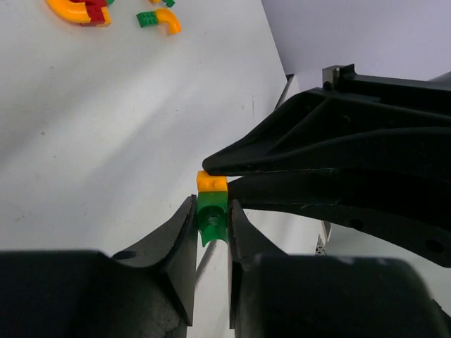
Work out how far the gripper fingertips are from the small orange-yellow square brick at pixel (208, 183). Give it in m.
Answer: 0.011 meters from the fingertips.
